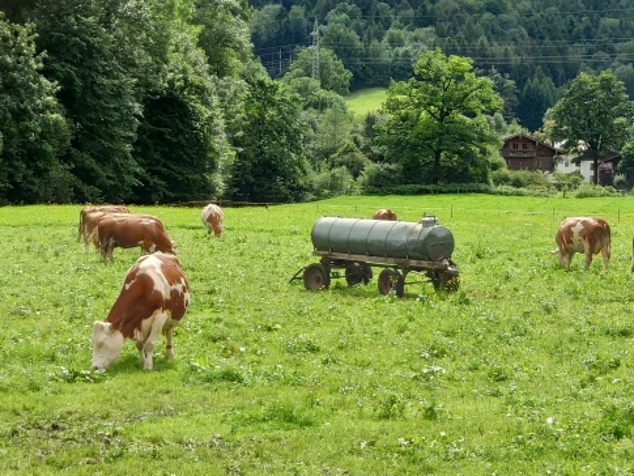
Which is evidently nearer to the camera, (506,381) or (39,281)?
(506,381)

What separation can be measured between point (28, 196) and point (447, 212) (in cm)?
2938

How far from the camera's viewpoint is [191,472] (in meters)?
11.8

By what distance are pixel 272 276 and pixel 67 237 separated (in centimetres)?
1502

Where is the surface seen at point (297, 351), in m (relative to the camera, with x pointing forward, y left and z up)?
(19.27, 0.35, -2.10)

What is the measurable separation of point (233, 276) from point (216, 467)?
18.6 m

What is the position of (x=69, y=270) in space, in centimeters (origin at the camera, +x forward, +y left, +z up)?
(3136, 729, -95)

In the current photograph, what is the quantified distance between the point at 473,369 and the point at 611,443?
16.2 ft

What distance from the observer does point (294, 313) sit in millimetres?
23831

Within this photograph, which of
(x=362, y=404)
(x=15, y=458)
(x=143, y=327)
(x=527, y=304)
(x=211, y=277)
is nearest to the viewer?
(x=15, y=458)

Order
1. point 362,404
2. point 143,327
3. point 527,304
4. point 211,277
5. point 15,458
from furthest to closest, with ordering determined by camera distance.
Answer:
point 211,277 > point 527,304 > point 143,327 > point 362,404 > point 15,458

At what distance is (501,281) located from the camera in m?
29.7

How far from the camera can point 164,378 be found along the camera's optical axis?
16.8 meters

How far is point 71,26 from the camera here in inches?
2986

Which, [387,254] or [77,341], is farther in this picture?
[387,254]

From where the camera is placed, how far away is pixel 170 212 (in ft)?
205

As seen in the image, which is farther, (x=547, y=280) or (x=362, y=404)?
(x=547, y=280)

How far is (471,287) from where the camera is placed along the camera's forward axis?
94.3 ft

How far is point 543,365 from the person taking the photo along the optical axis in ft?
58.3

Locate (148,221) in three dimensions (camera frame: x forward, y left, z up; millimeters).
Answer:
(32737, 5232, 514)

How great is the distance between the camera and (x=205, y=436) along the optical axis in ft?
43.7

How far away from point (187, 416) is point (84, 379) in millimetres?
2982

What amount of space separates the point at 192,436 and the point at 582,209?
6352 cm
